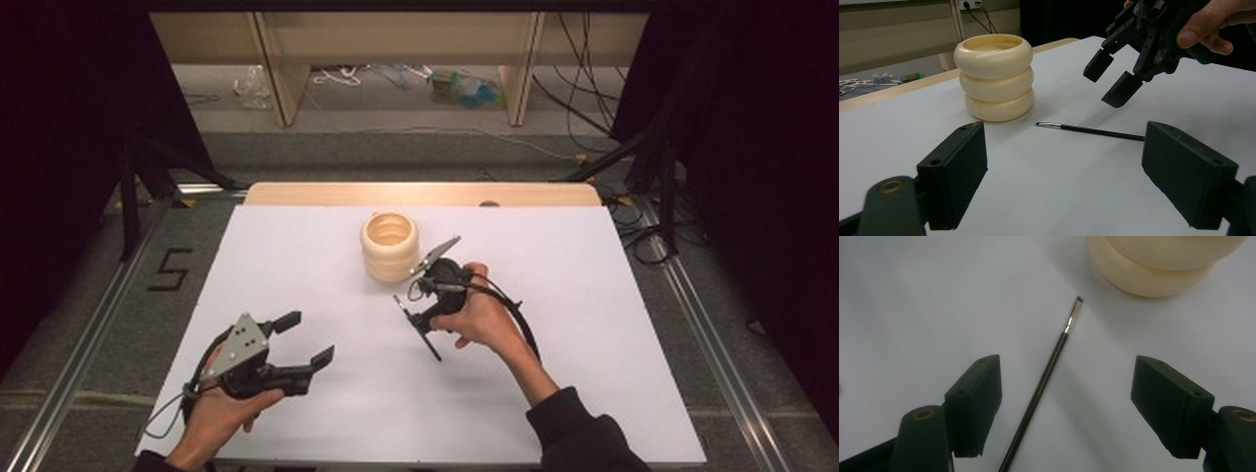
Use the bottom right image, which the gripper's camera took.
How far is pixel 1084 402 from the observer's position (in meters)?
0.157

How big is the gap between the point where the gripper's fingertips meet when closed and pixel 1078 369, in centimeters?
5.4

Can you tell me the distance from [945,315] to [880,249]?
0.310 ft

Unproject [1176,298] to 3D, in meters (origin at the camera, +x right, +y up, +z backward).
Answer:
(0.110, 0.047, -0.181)

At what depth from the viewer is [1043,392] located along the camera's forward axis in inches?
6.24

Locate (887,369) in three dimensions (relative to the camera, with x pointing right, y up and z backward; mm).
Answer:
(-122, -12, -162)

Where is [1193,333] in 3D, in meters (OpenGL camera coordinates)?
(0.119, 0.016, -0.172)

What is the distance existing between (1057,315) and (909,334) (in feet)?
0.394

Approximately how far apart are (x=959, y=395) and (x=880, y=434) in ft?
0.431

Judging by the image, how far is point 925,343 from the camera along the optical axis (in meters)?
0.168

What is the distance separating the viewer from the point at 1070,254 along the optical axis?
0.193m

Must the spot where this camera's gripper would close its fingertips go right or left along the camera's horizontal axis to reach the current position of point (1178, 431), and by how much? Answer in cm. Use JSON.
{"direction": "right", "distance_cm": 3.5}

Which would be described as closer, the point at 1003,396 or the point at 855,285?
the point at 1003,396

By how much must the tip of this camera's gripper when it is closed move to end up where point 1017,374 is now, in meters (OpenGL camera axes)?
(-0.031, -0.009, -0.050)

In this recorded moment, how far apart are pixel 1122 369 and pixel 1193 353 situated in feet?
0.194

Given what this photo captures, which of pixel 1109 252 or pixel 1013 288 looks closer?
pixel 1109 252

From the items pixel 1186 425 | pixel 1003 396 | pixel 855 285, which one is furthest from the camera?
pixel 855 285

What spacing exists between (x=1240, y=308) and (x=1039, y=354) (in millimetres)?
174

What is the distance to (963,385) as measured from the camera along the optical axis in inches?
2.77

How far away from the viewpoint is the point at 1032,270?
0.188m

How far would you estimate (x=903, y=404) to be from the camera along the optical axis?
0.509ft

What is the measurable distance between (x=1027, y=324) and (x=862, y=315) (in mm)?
136

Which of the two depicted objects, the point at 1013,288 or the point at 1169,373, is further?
the point at 1013,288

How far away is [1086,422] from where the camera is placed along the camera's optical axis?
0.503ft

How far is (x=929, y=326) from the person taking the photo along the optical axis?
0.565ft

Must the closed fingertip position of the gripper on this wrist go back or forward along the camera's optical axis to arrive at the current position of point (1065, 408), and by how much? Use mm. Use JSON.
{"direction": "forward", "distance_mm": 43}

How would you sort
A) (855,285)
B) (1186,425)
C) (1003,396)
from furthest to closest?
(855,285) → (1003,396) → (1186,425)
